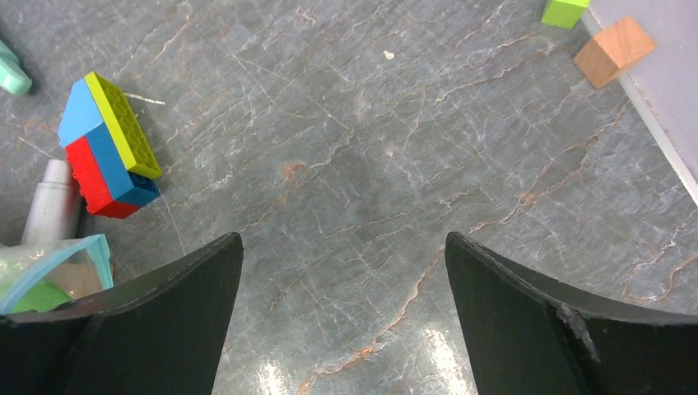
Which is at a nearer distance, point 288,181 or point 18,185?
point 288,181

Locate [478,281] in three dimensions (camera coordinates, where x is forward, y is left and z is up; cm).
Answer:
(11.3, -4.2, -2.6)

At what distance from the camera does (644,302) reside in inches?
9.35

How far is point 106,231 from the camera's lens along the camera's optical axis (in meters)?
0.30

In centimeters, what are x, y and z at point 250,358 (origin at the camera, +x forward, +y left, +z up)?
(26.2, 7.1, -11.8)

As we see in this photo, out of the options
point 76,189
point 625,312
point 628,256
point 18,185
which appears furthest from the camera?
point 18,185

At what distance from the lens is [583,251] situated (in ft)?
0.81

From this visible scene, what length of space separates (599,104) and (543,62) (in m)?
0.05

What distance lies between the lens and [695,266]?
23.8 cm

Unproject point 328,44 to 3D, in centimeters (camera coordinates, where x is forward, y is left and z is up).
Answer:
(30.4, 1.7, 13.3)

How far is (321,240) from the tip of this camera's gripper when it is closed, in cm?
12.5

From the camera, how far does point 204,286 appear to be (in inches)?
4.30

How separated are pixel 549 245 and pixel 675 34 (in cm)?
18.3

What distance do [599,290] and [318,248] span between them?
199mm

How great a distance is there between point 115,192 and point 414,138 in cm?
23.2

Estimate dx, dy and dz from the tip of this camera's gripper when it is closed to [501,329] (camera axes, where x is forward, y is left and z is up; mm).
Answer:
(-53, -44, -19)

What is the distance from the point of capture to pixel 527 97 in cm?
27.4

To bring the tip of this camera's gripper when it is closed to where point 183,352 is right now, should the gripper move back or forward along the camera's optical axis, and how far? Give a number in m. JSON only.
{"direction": "back", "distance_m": 0.054}

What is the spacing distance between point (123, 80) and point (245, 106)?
124 millimetres

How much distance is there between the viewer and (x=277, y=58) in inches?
12.11

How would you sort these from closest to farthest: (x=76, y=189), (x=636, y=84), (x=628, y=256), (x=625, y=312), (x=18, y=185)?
(x=625, y=312)
(x=628, y=256)
(x=636, y=84)
(x=76, y=189)
(x=18, y=185)

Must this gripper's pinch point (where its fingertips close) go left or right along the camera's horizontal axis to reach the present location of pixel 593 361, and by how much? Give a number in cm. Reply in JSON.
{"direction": "right", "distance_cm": 4.4}

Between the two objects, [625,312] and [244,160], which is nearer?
[625,312]

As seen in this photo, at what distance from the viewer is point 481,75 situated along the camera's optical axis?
0.28 meters

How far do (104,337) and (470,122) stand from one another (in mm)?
267

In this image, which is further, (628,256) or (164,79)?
(164,79)

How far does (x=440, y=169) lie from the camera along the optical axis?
271mm
